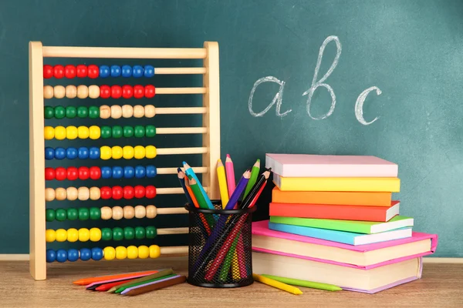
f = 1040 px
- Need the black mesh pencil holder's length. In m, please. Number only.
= 0.11
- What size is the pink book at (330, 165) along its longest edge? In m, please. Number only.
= 0.16
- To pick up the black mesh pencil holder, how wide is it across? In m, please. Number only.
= 0.08
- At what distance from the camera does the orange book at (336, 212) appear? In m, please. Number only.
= 1.28
